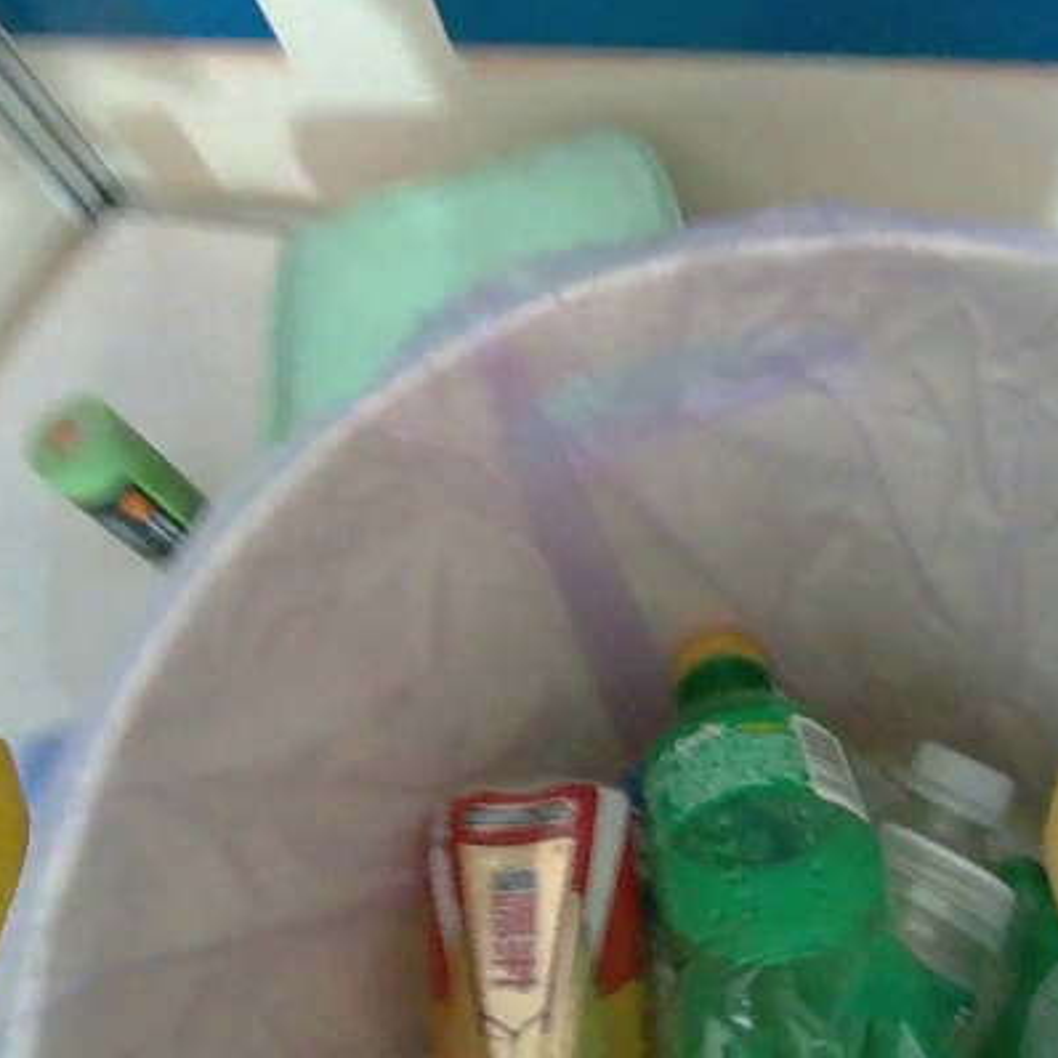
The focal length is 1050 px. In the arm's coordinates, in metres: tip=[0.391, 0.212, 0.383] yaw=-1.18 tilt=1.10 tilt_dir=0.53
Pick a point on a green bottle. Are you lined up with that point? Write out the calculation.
Green bottle: at (769, 865)
Spot straight below the gripper: (750, 1021)
Offset right in the image ~ 0.010 m
Offset up in the image ~ 0.034 m
Image right, in the arm's axes = (cos(yaw), sin(yaw)) = (cos(-1.18), sin(-1.18)) = (0.381, -0.925)
Image up, in the arm's axes = (-sin(yaw), cos(yaw)) = (0.925, 0.381)
Move = offset right * image right + offset up * image up = 0.010 * (0.381, -0.925) + 0.034 * (0.925, 0.381) = (0.035, 0.004) m
New position = tip + move = (0.391, 0.212) + (0.035, 0.004) = (0.426, 0.216) m
Length of the move = sqrt(0.035**2 + 0.004**2) = 0.035 m
Lined up (within 0.02 m)? 0.035 >= 0.02, so no
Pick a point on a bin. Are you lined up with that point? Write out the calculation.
Bin: at (1027, 493)
Spot straight below the gripper: (750, 1021)
Offset right in the image ~ 0.083 m
Offset up in the image ~ 0.105 m
Image right, in the arm's axes = (cos(yaw), sin(yaw)) = (cos(-1.18), sin(-1.18)) = (0.381, -0.925)
Image up, in the arm's axes = (-sin(yaw), cos(yaw)) = (0.925, 0.381)
Move = offset right * image right + offset up * image up = 0.083 * (0.381, -0.925) + 0.105 * (0.925, 0.381) = (0.129, -0.037) m
New position = tip + move = (0.391, 0.212) + (0.129, -0.037) = (0.520, 0.175) m
Length of the move = sqrt(0.129**2 + (-0.037)**2) = 0.134 m
Lined up (within 0.02 m)? 0.134 >= 0.02, so no
